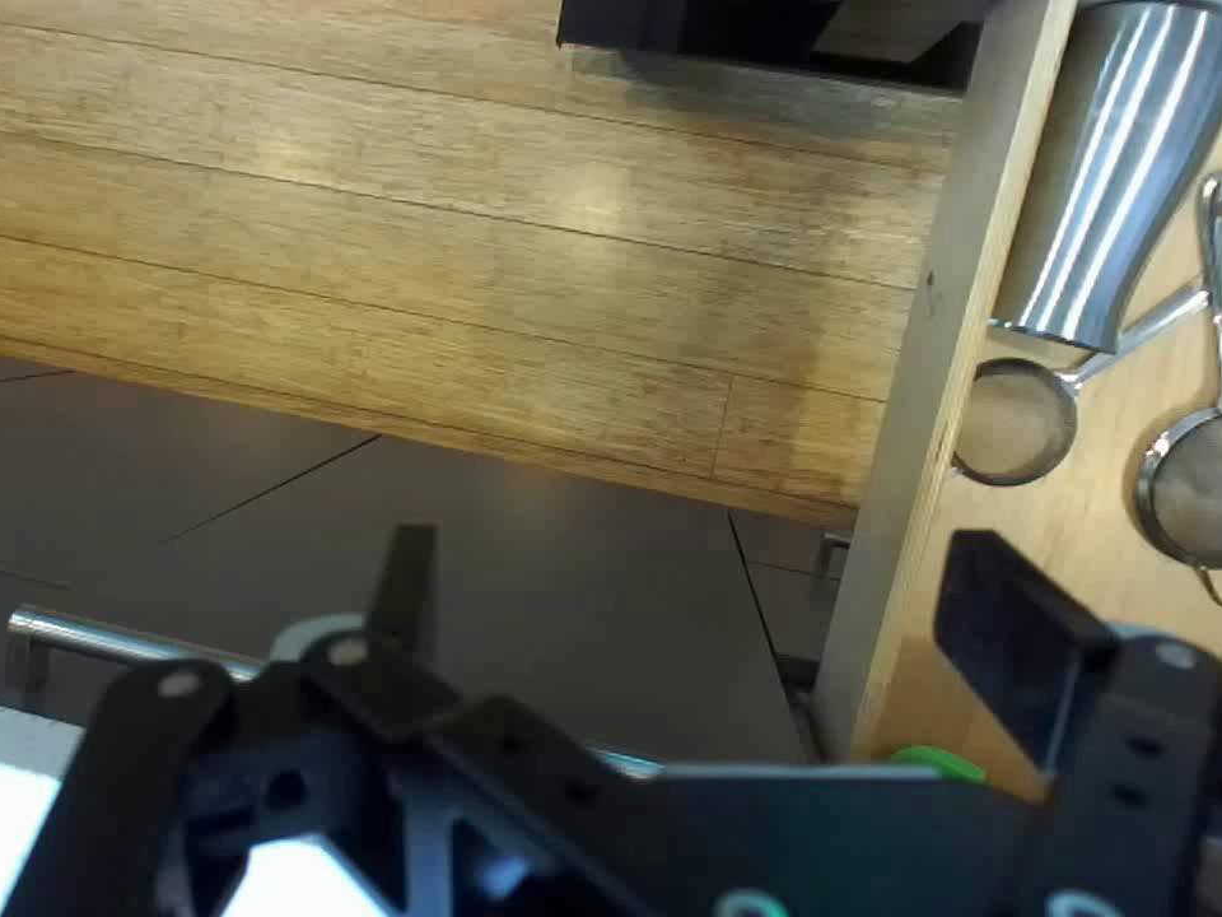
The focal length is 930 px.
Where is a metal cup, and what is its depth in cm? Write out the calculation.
Location: (1151, 68)
Endpoints: (1040, 150), (1184, 189)
Apparent span = sqrt((1184 - 1040)^2 + (189 - 150)^2) = 149 px
True span: about 7.1 cm
Depth = focal length * true span / apparent span = 930 * 7.1 / 149 = 44.3 cm
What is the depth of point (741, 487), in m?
1.192
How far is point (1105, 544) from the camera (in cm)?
55.9
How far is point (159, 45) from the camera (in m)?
1.214
